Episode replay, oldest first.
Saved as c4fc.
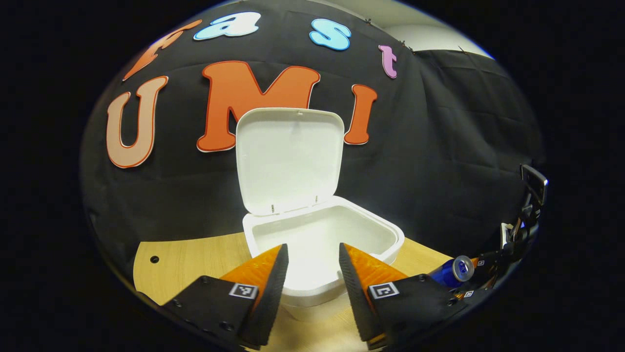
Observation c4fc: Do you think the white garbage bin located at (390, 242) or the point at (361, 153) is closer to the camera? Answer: the white garbage bin located at (390, 242)
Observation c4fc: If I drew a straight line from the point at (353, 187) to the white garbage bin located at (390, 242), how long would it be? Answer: 49.1 centimetres
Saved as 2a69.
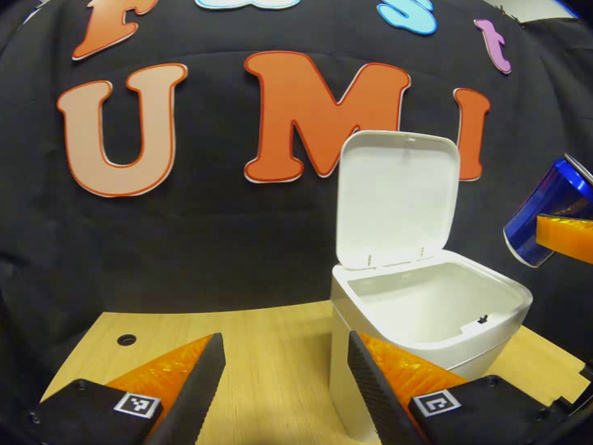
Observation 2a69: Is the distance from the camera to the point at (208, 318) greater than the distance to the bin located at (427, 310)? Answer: yes
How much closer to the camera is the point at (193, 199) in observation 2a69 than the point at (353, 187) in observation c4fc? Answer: 21.2 centimetres
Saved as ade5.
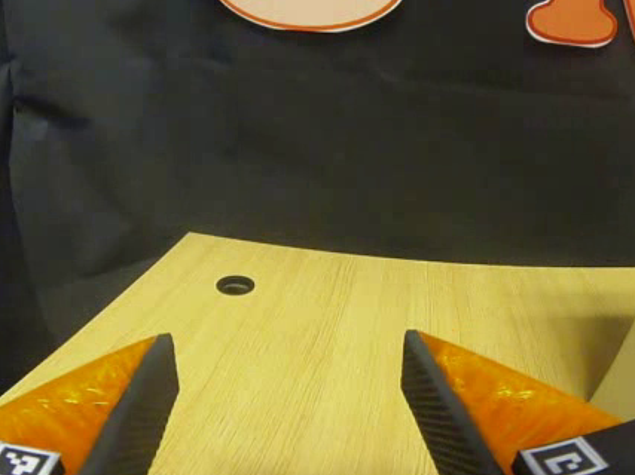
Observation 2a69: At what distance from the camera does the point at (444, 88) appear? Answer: 49.0 centimetres
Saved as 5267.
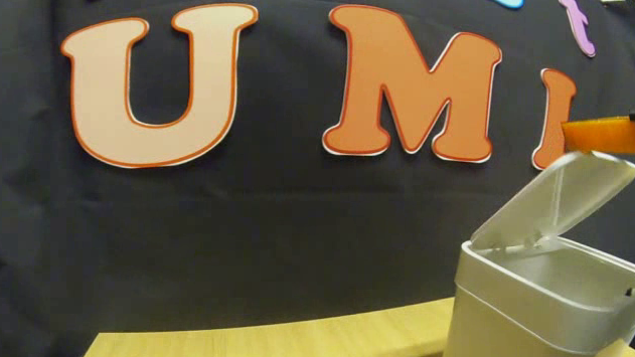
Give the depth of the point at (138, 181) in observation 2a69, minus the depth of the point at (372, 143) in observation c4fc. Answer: -22.5 centimetres
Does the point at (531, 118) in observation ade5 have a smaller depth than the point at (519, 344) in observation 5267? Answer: no
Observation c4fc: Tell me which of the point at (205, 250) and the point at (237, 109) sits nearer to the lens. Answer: the point at (237, 109)
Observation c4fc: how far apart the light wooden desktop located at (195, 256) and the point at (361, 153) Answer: 81.8 centimetres
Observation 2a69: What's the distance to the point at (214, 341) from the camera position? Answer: 13.0 centimetres
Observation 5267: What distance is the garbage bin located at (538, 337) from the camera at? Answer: 18.9 centimetres
